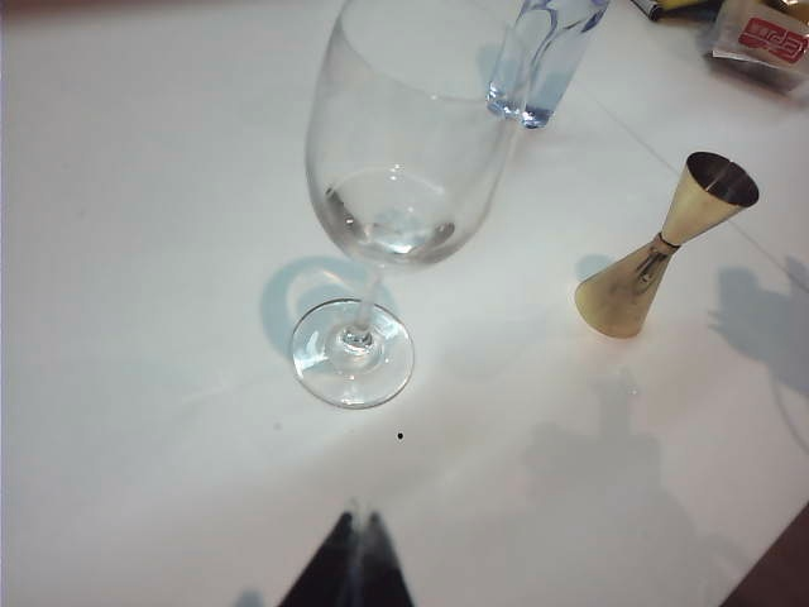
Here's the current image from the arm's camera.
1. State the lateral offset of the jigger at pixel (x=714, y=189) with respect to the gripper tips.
Right by 17.4 centimetres
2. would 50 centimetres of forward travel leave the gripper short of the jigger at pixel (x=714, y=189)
Nope
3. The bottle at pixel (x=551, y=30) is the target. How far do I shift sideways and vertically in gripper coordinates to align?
Right by 11.1 centimetres and up by 4.9 centimetres
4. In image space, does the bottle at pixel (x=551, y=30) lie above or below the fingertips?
Above
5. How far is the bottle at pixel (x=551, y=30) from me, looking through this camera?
44.6 centimetres
